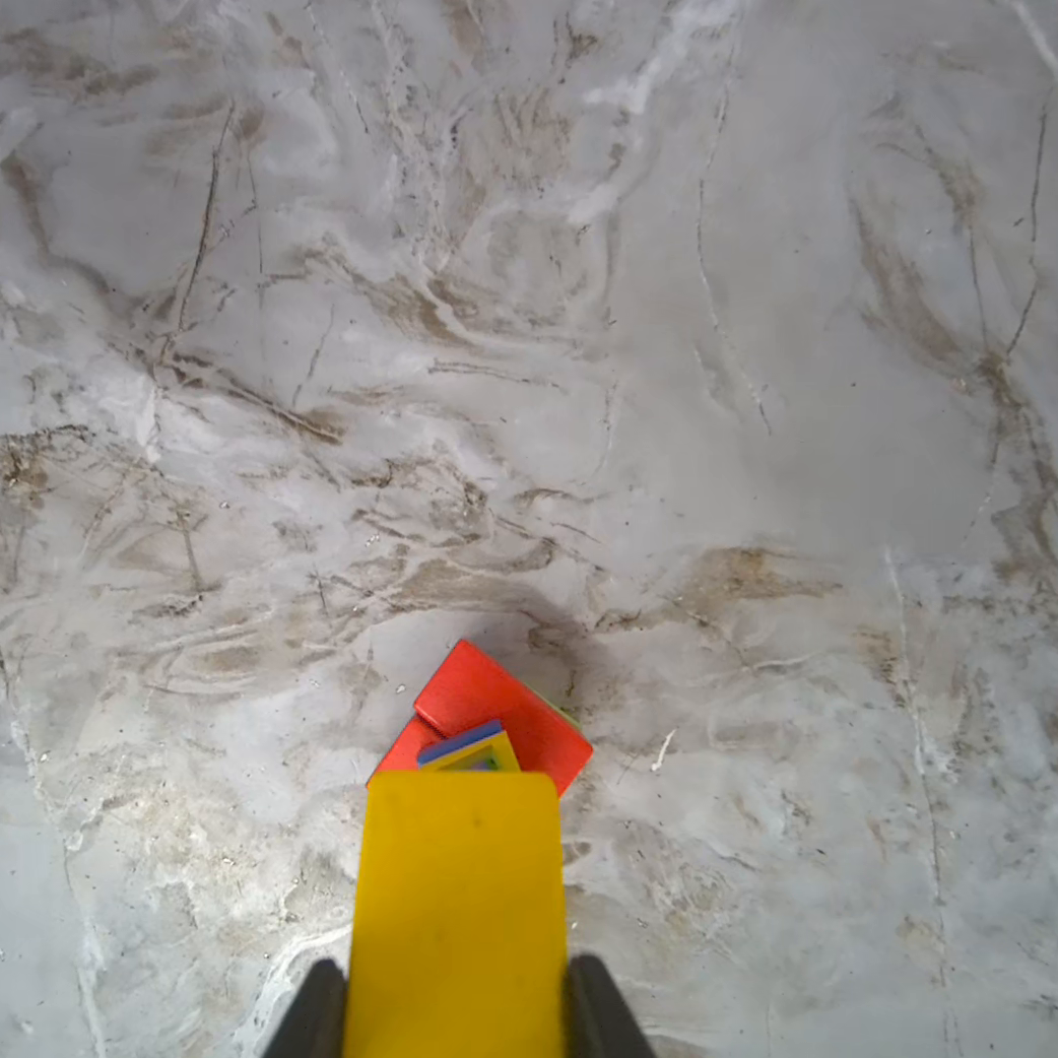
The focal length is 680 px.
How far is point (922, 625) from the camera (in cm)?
27.7
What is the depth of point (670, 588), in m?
0.281
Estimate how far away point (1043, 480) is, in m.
0.275
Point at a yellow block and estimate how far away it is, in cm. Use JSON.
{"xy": [454, 1030], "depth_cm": 8.5}
